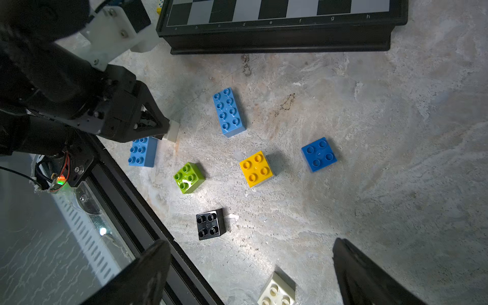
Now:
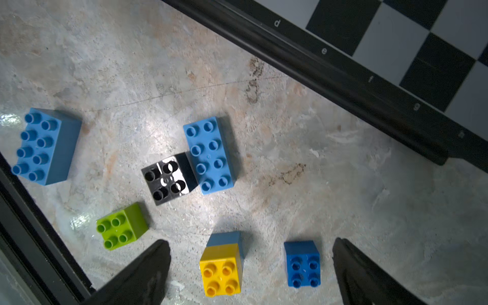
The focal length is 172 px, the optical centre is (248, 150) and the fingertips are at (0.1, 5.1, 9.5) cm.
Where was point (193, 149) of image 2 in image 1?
[217, 106]
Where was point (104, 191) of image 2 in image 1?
[175, 165]
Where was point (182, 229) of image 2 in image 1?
[227, 170]
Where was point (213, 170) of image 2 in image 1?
[229, 116]
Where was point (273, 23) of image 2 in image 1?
[242, 25]
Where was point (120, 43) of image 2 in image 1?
[174, 82]
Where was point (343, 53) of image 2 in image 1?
[281, 18]
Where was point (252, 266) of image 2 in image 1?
[284, 179]
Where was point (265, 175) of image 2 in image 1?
[270, 111]
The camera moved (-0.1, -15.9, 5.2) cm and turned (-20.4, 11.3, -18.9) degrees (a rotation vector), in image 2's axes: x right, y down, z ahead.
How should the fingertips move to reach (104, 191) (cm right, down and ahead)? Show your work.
In image 1: (175, 165)
Lens distortion: small
Without the rotation = (175, 165) rotated by (20.4, -11.3, 18.9) degrees = (135, 65)
Shift in y = 65 − 191 = -126 px
Pixels from centre = 65 − 150 = -85 px
Depth = (focal length × move down − pixels from centre × move ahead) / shift = (172 × (-15.9) − (-85) × 5.2) / (-126) = (-2734.8 − (-442)) / (-126) = -2292.8 / (-126) = 18.2 cm
Right of the camera ≈ -15.3 cm
Down from the camera ≈ 4.1 cm
Offset = (right, down, depth) − fingertips = (-15.3, 4.1, 18.2) − (0.1, 5.1, 9.5) = (-15.4, -1.0, 8.7) cm
If I closed now, would that point be between the fingertips? no
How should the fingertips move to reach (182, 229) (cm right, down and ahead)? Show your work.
In image 1: (227, 170)
Lens distortion: small
Without the rotation = (227, 170) rotated by (20.4, -11.3, 18.9) degrees = (195, 94)
Shift in y = 94 − 229 = -135 px
Pixels from centre = 94 − 150 = -56 px
Depth = (focal length × move down − pixels from centre × move ahead) / shift = (172 × (-15.9) − (-56) × 5.2) / (-135) = (-2734.8 − (-291.2)) / (-135) = -2443.6 / (-135) = 18.1 cm
Right of the camera ≈ -6.9 cm
Down from the camera ≈ 7.7 cm
Offset = (right, down, depth) − fingertips = (-6.9, 7.7, 18.1) − (0.1, 5.1, 9.5) = (-7.0, 2.6, 8.6) cm
If I closed now, would that point be between the fingertips? no
